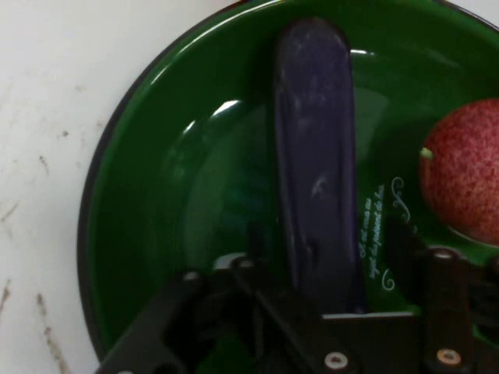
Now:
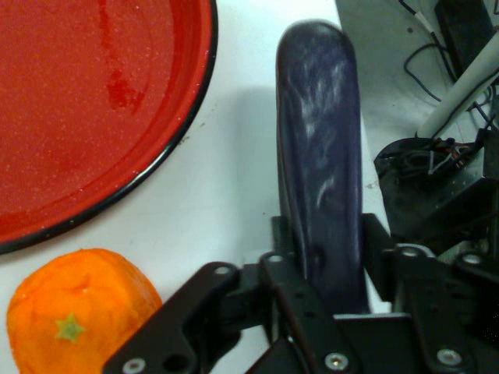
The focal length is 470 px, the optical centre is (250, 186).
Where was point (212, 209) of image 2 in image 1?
out of view
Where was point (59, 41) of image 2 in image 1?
out of view
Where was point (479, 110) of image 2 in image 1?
out of view
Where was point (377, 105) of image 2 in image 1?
out of view
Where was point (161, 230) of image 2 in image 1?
out of view
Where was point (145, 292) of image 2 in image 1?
out of view
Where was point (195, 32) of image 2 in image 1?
out of view
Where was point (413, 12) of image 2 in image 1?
out of view
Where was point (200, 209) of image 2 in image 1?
out of view
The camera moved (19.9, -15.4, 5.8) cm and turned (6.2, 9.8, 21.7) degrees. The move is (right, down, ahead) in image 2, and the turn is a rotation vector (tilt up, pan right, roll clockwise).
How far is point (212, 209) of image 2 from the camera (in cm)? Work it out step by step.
Same point in image 1: out of view, so can't triangulate
Depth by eye ~ 24.8 cm
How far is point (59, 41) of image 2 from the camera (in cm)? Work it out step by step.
Same point in image 1: out of view, so can't triangulate
Depth by eye ~ 27.1 cm
